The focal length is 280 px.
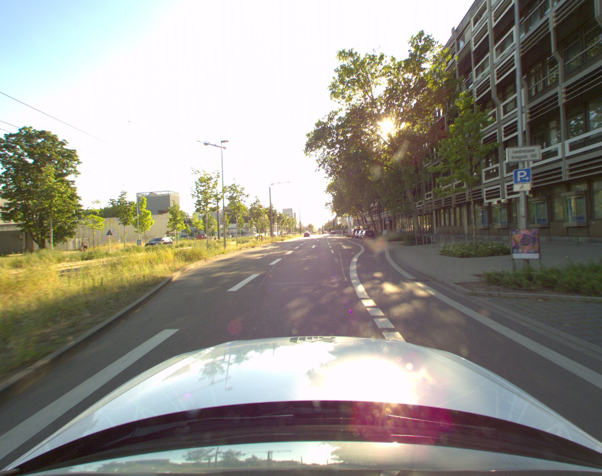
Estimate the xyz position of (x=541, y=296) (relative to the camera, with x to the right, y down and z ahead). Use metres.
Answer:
(4.93, 1.17, 5.67)

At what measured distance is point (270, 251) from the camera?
74.5 feet

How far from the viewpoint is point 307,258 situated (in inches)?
649

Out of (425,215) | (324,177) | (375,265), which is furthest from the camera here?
(425,215)

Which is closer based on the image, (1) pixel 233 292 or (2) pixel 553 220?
(1) pixel 233 292

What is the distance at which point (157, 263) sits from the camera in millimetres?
11333

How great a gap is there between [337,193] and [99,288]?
5353 centimetres

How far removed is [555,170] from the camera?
638 inches

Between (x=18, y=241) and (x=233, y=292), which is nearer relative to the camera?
(x=233, y=292)

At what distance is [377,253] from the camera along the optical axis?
1848 centimetres

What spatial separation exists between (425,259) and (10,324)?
13183 millimetres

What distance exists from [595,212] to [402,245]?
11.8m

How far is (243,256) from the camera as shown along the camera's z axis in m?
19.4

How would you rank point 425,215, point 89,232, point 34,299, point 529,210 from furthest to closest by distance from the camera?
point 89,232 → point 425,215 → point 529,210 → point 34,299

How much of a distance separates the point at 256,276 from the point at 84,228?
42.4 metres

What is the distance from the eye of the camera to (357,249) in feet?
72.8

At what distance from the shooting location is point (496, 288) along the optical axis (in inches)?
263

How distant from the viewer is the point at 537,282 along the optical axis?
6.24m

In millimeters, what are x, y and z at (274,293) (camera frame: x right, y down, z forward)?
(-668, 1395, 7302)

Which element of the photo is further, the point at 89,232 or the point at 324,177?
the point at 89,232

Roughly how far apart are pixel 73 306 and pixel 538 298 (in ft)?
31.5

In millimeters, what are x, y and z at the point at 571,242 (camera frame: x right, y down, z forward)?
(15095, 239, 15271)

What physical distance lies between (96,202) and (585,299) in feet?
168
